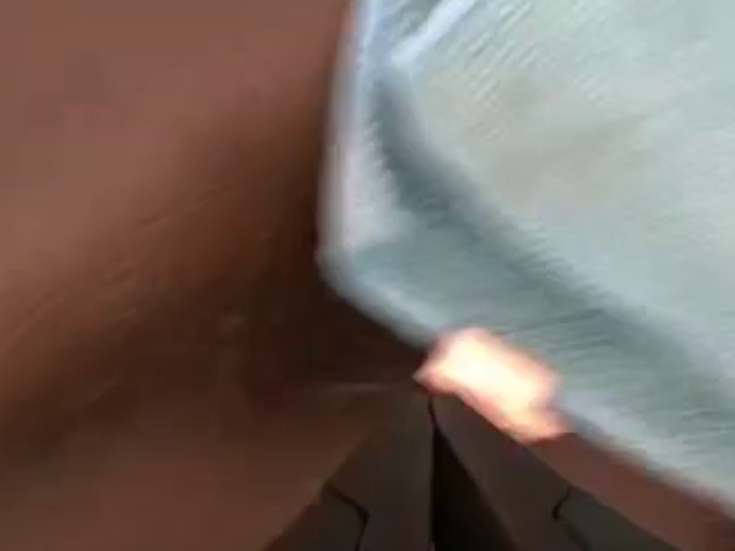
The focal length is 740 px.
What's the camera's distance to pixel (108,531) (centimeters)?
13.5 cm.
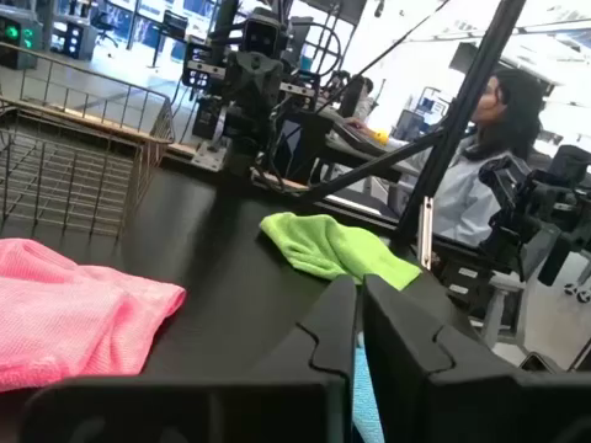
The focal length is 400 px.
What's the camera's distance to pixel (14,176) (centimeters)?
49.0 cm.
